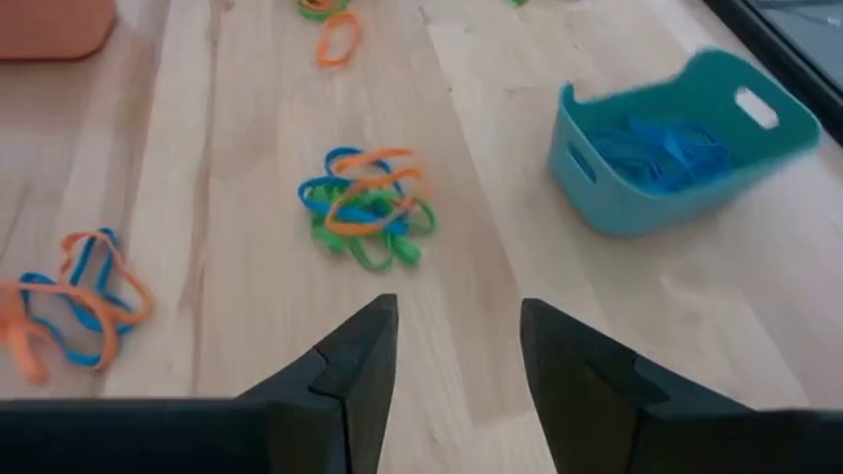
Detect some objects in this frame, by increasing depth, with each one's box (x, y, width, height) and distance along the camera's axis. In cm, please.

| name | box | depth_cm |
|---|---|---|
| orange rubber band | [0, 232, 154, 151] | 22.9 |
| blue rubber band | [20, 273, 112, 93] | 23.3 |
| blue rubber band | [68, 228, 65, 84] | 25.0 |
| blue rubber band | [298, 176, 112, 60] | 26.2 |
| green rubber band | [389, 234, 33, 32] | 26.5 |
| green rubber band | [311, 226, 35, 29] | 26.6 |
| green rubber band | [349, 233, 45, 38] | 27.0 |
| orange rubber band | [324, 167, 101, 70] | 27.5 |
| green rubber band | [410, 199, 27, 37] | 28.2 |
| orange rubber band | [332, 147, 80, 27] | 30.2 |
| teal plastic basket | [549, 50, 272, 186] | 31.8 |

